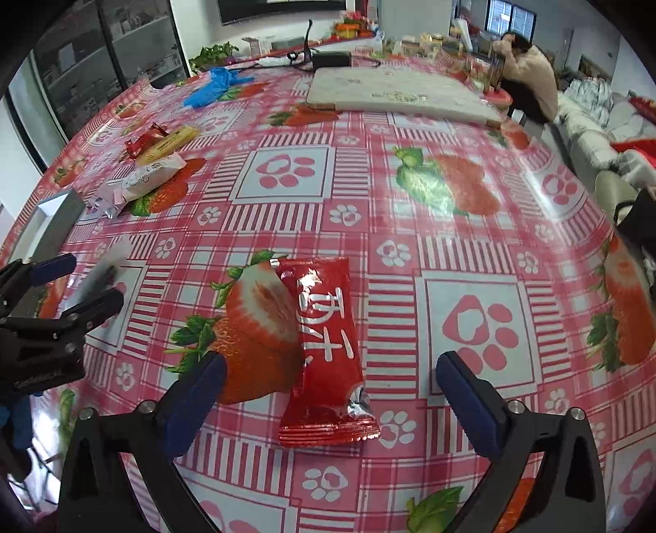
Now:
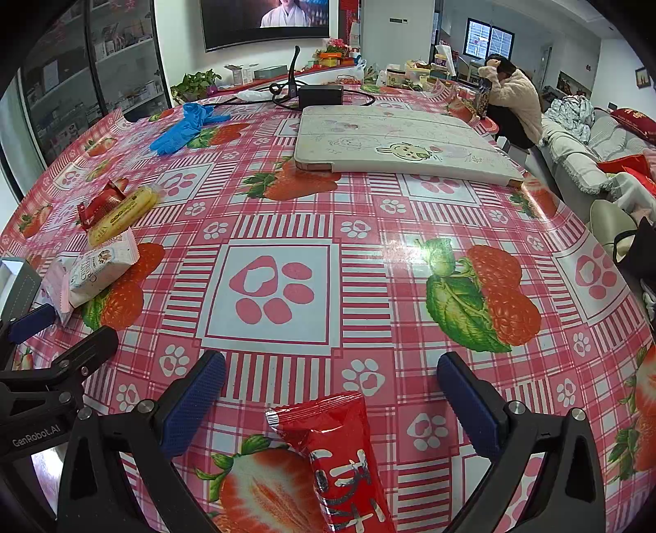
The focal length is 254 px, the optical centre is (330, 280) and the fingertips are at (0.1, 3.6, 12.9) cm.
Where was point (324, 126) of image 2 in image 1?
[332, 81]
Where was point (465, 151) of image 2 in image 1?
[451, 99]
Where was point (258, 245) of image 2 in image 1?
[278, 149]
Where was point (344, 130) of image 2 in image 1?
[348, 84]
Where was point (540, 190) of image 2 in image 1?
[517, 131]
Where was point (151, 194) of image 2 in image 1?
[192, 129]
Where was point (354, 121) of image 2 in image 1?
[358, 78]
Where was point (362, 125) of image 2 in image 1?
[364, 81]
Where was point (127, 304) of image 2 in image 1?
[174, 193]
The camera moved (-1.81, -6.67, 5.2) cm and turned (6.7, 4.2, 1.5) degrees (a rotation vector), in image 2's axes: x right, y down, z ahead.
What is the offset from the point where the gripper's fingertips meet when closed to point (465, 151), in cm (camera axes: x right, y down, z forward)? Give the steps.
Match in image 1: (451, 99)
Lens distortion: too large to triangulate
Estimated depth: about 22.4 cm
Right of the camera: about 14.9 cm
Down from the camera: about -14.3 cm
Offset = (right, down, depth) - fingertips = (14.9, -14.3, 22.4) - (0.1, 3.6, 12.9) = (14.8, -17.9, 9.5) cm
Would closing now pinch that exact spot? no
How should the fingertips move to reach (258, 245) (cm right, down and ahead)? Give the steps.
Match in image 1: (278, 149)
Lens distortion: too large to triangulate
Estimated depth: about 15.3 cm
Right of the camera: about -4.5 cm
Down from the camera: about -2.2 cm
Offset = (right, down, depth) - fingertips = (-4.5, -2.2, 15.3) - (0.1, 3.6, 12.9) = (-4.6, -5.8, 2.4) cm
Would closing now pinch that exact spot? no
